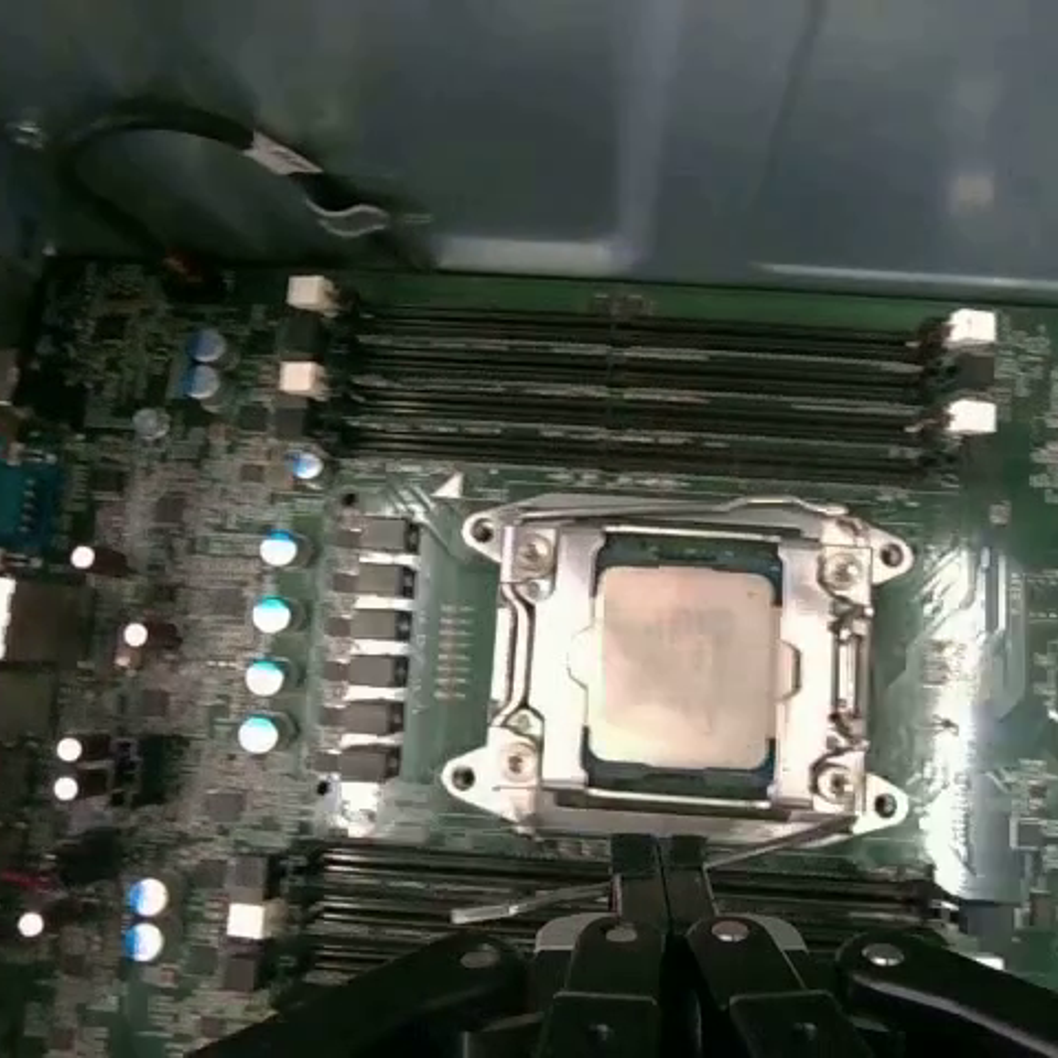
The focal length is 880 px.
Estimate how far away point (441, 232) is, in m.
0.204
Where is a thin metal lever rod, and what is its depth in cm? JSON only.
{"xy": [525, 904], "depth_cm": 18.6}
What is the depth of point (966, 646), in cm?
19.8
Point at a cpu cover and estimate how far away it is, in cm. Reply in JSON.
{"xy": [534, 646], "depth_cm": 19.4}
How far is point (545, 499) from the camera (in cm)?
20.2
